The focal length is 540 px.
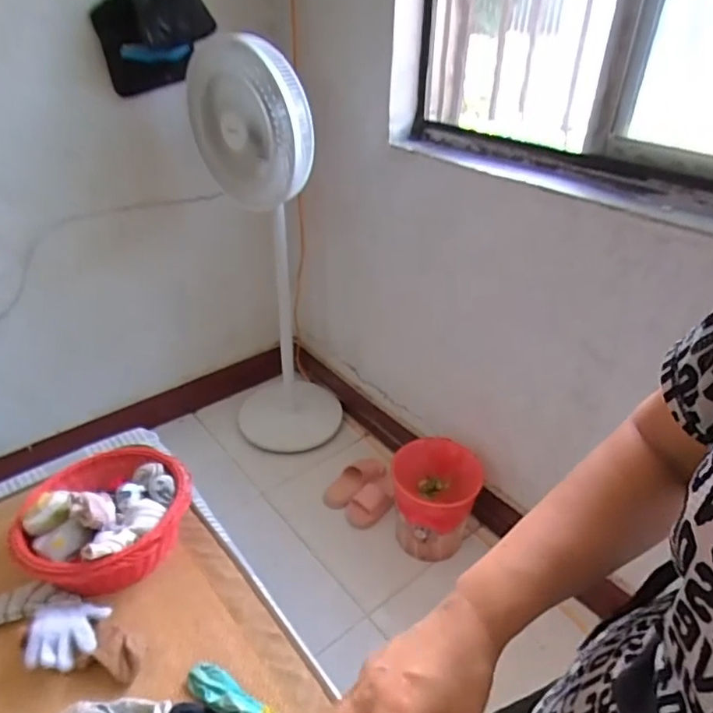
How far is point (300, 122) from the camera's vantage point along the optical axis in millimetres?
1276

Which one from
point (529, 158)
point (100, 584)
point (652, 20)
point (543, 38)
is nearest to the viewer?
point (100, 584)

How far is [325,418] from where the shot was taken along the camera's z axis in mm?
1892

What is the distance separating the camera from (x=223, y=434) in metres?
1.78

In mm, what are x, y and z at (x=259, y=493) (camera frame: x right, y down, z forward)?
(-290, 409, 1622)

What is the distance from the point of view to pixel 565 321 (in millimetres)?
1117

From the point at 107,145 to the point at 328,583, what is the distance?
1294 mm

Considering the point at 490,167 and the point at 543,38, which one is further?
the point at 543,38

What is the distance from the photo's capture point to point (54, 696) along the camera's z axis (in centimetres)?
75.9

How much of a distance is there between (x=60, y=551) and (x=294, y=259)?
1223 millimetres

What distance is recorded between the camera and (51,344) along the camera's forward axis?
5.297 feet

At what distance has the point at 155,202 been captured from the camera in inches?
61.91

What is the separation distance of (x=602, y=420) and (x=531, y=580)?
86.9cm

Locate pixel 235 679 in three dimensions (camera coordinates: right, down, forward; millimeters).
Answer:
(-174, 464, 785)

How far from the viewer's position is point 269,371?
208.1 cm

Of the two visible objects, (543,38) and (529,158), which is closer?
(529,158)

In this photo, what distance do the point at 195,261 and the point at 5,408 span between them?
2.318ft

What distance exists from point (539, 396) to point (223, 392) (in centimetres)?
120.4

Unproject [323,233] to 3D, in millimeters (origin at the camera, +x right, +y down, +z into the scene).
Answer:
(-110, -414, 1822)

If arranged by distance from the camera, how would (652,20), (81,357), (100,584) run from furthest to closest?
1. (81,357)
2. (652,20)
3. (100,584)

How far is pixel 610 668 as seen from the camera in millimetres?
348

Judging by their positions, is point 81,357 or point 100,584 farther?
point 81,357

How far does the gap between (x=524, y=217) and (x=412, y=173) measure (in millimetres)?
375
